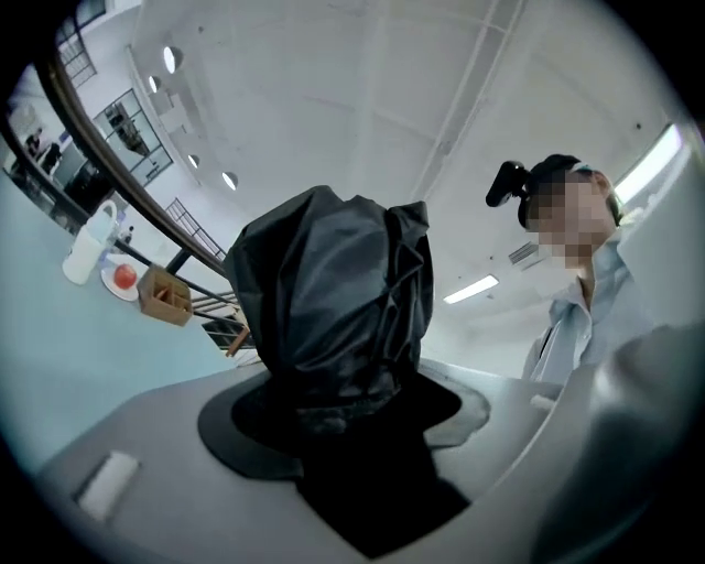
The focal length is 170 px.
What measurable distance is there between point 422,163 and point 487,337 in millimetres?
3858

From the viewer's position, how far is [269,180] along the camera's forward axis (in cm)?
417.3

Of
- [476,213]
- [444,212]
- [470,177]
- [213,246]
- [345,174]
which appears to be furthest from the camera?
[213,246]

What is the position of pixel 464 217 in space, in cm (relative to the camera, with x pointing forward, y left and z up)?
(210.0, -171.6, 87.0)

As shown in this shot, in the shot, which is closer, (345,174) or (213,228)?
(345,174)

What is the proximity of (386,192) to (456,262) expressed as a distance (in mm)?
1883

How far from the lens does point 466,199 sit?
73.80 inches

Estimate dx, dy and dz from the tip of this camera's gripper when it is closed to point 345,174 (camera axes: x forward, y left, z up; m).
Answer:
(2.968, 0.061, 2.120)

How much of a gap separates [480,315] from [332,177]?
459.3 centimetres

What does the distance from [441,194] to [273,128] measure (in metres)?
3.829

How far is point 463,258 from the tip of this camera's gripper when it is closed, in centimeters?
332.0

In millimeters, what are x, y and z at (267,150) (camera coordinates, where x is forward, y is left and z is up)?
(3516, 2121, 3317)

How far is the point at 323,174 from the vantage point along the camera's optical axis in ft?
11.173

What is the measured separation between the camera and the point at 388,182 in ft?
8.666

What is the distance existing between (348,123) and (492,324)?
4.912m

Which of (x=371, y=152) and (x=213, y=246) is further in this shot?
(x=213, y=246)

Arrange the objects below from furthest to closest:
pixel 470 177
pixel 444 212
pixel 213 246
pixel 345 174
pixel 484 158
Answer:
pixel 213 246 > pixel 345 174 > pixel 444 212 > pixel 470 177 > pixel 484 158

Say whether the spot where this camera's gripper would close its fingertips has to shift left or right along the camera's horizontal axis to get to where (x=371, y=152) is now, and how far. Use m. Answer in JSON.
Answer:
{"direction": "right", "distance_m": 0.383}

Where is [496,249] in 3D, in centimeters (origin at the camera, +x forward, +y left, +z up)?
(205.1, -227.3, 41.3)

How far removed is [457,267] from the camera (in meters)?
2.906

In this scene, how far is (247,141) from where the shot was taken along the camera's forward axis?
11.361 feet

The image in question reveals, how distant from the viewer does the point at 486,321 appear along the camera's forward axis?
3.164 meters

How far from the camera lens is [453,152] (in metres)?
1.511

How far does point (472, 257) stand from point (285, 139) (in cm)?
455.0

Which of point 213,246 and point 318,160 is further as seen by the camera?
point 213,246

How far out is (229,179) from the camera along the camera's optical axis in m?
3.322
